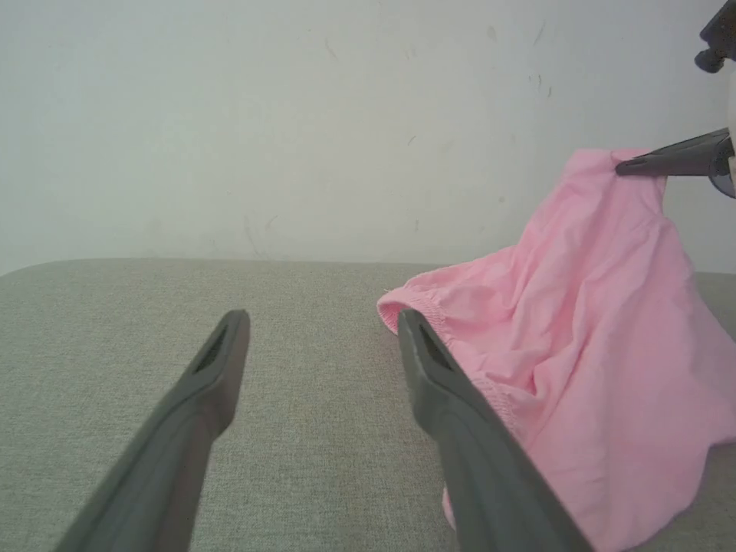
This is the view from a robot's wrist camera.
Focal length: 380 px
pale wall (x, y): (231,116)
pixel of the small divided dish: Small divided dish not visible.
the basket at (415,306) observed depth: Not in view.
